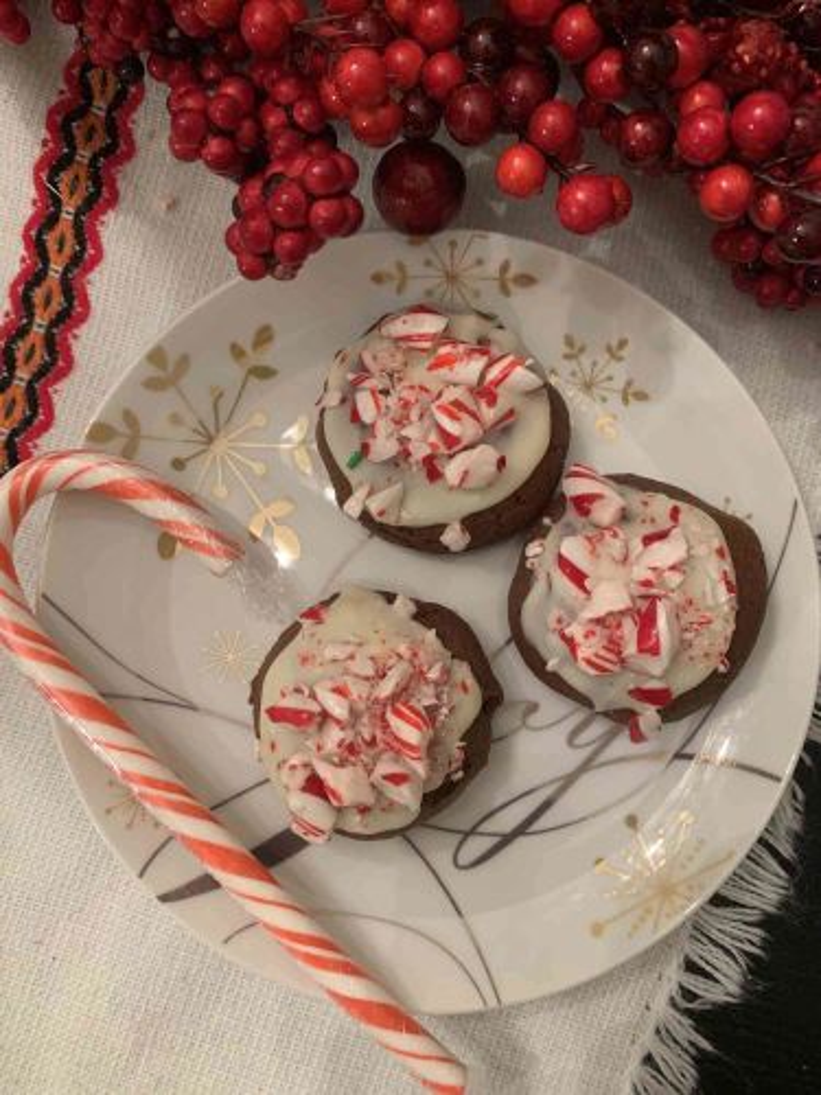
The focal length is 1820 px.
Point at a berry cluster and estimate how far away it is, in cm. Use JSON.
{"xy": [294, 209], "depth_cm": 33.3}
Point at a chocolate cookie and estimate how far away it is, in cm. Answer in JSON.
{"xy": [710, 651], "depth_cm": 36.1}
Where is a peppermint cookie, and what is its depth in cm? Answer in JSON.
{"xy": [638, 598], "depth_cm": 35.7}
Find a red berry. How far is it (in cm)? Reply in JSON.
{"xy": [419, 187], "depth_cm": 35.7}
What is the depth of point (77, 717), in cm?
36.2
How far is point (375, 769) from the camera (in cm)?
35.5
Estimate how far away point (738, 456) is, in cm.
37.4
